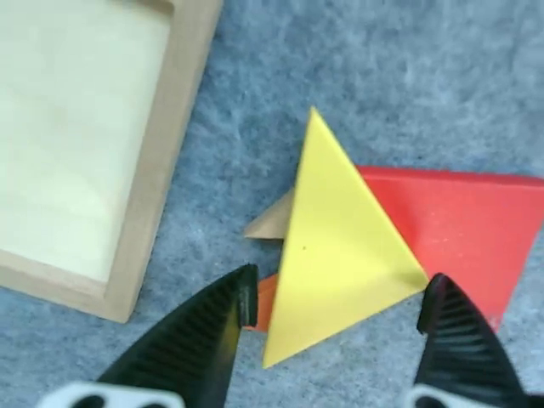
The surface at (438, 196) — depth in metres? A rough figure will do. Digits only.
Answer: 0.12
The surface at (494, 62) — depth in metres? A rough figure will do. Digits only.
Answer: 0.11
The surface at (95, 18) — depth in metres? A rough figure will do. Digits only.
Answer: 0.11
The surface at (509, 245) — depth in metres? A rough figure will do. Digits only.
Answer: 0.13
